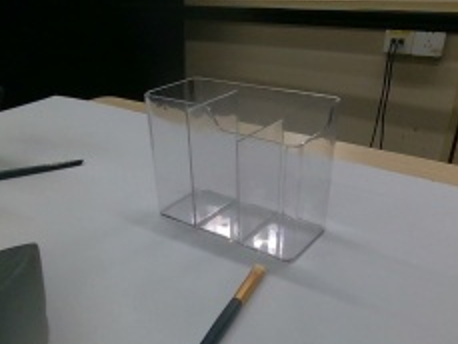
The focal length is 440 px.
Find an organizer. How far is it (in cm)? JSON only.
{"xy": [243, 137], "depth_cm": 27.4}
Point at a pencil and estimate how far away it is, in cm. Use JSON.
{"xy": [223, 323], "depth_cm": 24.6}
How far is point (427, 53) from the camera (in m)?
1.317
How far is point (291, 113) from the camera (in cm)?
30.6
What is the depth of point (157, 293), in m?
0.277
